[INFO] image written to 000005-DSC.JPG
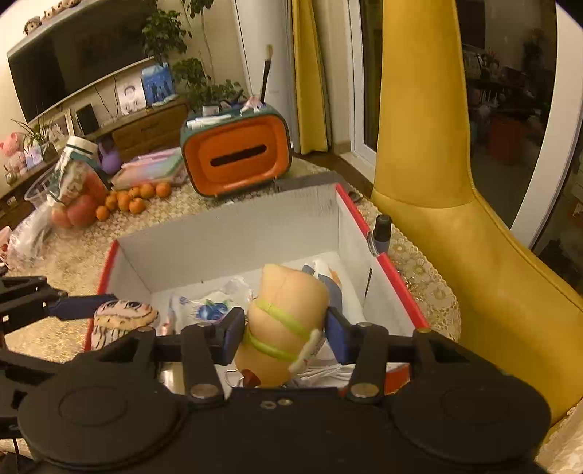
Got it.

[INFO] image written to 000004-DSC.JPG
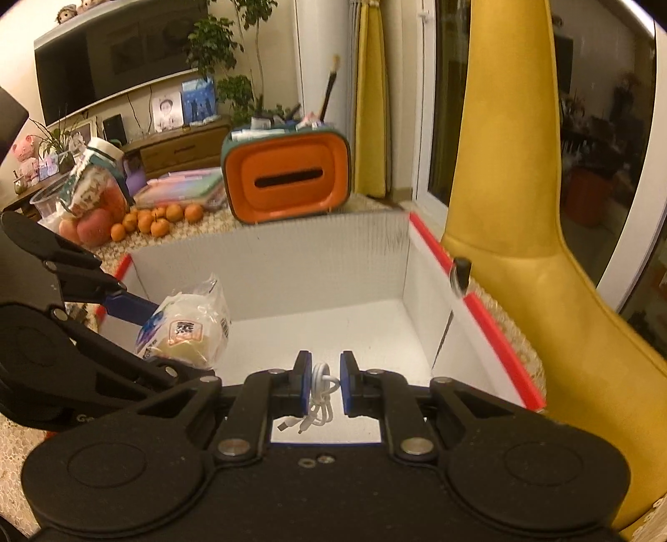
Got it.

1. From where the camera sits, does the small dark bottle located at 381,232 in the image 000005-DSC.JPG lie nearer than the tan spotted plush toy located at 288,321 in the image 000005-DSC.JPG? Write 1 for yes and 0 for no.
0
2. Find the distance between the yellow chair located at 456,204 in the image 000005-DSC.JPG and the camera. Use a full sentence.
The z-distance from the camera to the yellow chair located at 456,204 in the image 000005-DSC.JPG is 36.9 cm.
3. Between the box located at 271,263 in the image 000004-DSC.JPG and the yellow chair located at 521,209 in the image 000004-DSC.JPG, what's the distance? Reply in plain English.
Straight-line distance, the box located at 271,263 in the image 000004-DSC.JPG to the yellow chair located at 521,209 in the image 000004-DSC.JPG: 31.8 cm.
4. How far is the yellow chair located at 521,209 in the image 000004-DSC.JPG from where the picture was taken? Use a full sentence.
The camera sees the yellow chair located at 521,209 in the image 000004-DSC.JPG at a depth of 33.7 cm.
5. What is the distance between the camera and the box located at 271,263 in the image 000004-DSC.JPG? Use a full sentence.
The distance between the lens and the box located at 271,263 in the image 000004-DSC.JPG is 29.1 cm.
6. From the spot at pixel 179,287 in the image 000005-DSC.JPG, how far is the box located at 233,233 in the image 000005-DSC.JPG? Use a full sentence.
Taking depth into account, the spot at pixel 179,287 in the image 000005-DSC.JPG and the box located at 233,233 in the image 000005-DSC.JPG are 12.0 cm apart.
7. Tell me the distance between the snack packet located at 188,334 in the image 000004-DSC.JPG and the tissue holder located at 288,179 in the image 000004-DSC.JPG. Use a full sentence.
From the snack packet located at 188,334 in the image 000004-DSC.JPG to the tissue holder located at 288,179 in the image 000004-DSC.JPG it is 34.2 cm.
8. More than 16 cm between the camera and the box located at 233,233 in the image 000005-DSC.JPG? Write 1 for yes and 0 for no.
1
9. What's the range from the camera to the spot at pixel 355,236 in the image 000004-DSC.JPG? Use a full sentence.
The spot at pixel 355,236 in the image 000004-DSC.JPG has a depth from the camera of 28.5 cm.
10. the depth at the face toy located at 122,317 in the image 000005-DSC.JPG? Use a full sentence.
The camera is separated from the face toy located at 122,317 in the image 000005-DSC.JPG by 15.4 cm.
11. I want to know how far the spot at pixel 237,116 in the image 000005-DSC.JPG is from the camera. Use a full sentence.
The picture puts the spot at pixel 237,116 in the image 000005-DSC.JPG at a depth of 41.1 cm.
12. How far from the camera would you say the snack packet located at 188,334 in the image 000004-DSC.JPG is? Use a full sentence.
The estimated depth of the snack packet located at 188,334 in the image 000004-DSC.JPG from the camera is 14.9 cm.
